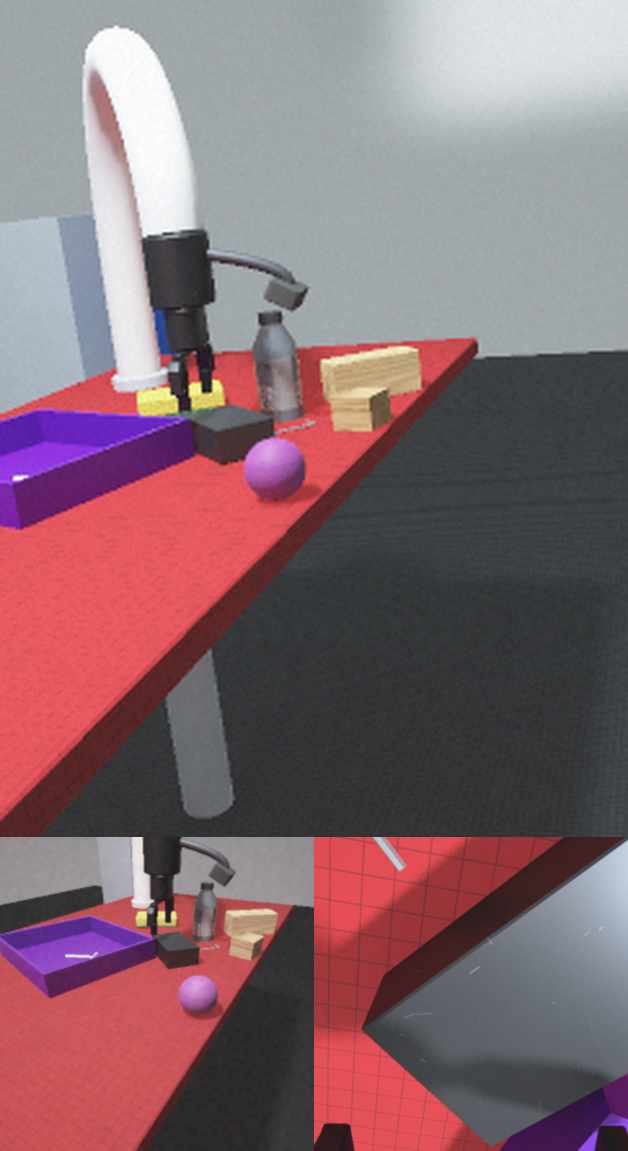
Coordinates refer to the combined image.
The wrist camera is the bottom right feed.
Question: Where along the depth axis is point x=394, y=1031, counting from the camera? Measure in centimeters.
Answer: 14.1 centimeters or so.

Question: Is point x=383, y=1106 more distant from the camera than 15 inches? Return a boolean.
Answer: false

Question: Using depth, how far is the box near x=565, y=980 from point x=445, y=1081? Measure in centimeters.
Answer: Estimated: 5.3 centimeters.

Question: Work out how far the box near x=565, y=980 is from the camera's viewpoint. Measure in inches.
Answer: Somewhere near 5.1 inches.

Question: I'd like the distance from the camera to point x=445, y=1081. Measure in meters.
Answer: Point x=445, y=1081 sits about 0.151 meters away.

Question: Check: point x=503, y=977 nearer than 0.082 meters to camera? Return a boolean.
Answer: false

